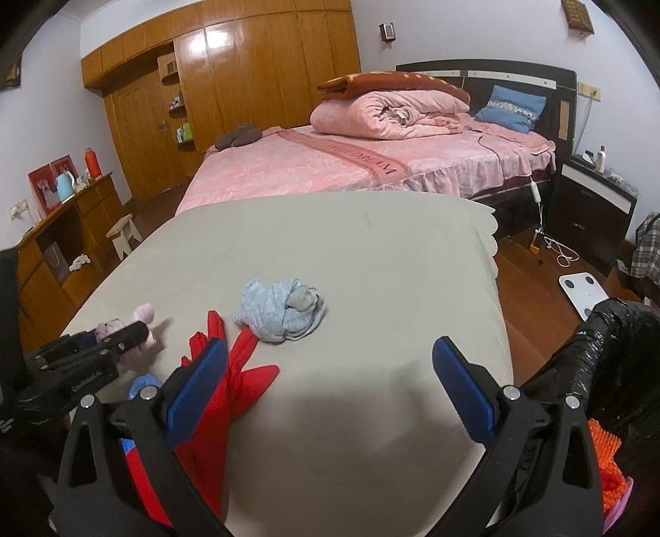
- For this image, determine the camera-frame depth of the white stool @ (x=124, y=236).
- 57.7 inches
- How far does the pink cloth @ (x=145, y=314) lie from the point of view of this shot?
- 7.1 inches
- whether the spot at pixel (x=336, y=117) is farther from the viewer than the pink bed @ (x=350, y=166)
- yes
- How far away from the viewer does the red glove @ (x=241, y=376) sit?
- 6.3 inches
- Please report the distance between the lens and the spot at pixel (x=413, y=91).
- 35.0 inches
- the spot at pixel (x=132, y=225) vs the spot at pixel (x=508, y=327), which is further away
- the spot at pixel (x=132, y=225)
